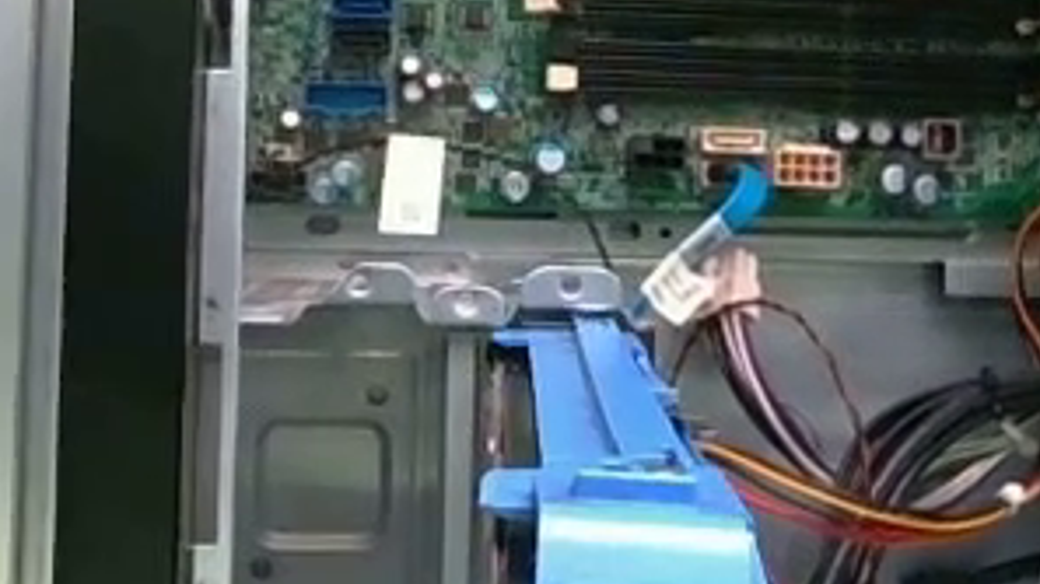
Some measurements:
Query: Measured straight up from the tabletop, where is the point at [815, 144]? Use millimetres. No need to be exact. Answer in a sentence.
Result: It's 16 mm up.
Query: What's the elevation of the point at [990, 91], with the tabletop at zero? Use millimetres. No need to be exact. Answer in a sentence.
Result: Its height is 18 mm.
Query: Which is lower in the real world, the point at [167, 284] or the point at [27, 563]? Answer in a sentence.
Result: It's the point at [27, 563].
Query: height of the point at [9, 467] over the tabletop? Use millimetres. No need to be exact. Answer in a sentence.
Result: It's 0 mm up.
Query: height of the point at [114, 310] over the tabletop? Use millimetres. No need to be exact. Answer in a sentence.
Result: It's 172 mm up.
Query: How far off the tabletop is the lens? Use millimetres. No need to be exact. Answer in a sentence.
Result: It's 391 mm up.
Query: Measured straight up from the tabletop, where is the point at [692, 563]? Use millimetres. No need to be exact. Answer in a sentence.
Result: It's 277 mm up.
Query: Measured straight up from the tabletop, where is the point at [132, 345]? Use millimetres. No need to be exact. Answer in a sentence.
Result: It's 172 mm up.
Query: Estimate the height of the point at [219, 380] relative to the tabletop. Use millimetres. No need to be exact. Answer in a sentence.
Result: Its height is 166 mm.
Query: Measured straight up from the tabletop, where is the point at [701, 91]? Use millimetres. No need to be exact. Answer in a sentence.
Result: Its height is 18 mm.
